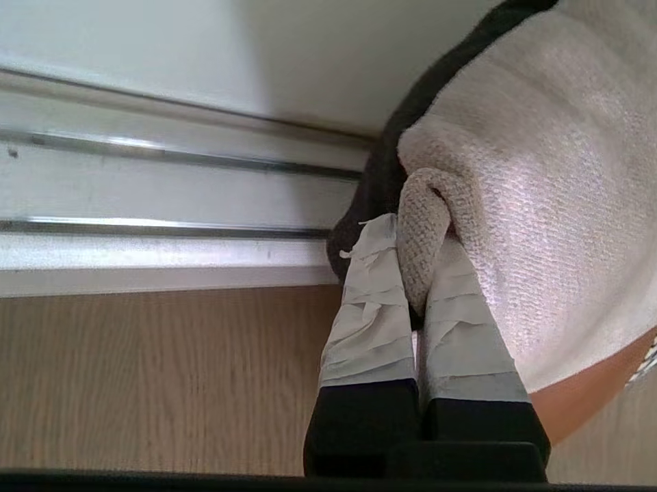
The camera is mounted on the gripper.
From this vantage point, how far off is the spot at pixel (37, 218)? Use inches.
10.9 inches
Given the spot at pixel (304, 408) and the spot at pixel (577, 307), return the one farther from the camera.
the spot at pixel (304, 408)
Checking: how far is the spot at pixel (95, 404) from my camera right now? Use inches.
13.9 inches
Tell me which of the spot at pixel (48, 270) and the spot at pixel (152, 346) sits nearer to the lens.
the spot at pixel (48, 270)
